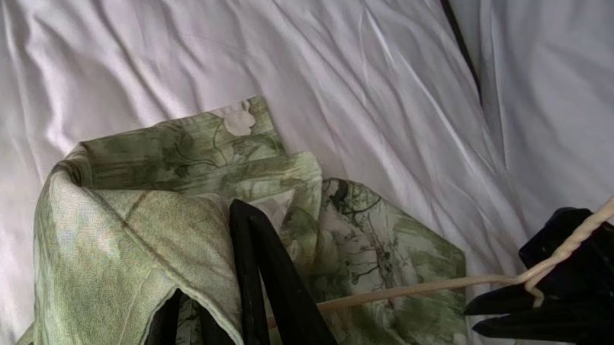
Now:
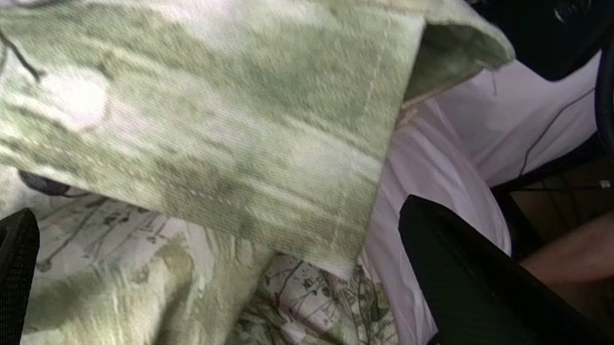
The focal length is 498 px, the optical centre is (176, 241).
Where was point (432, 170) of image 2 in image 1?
out of view
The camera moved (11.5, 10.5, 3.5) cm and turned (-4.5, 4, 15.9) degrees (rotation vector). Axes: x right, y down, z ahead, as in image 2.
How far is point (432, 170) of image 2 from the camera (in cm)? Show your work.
Same point in image 1: out of view, so can't triangulate
Depth ≈ 50.1 cm
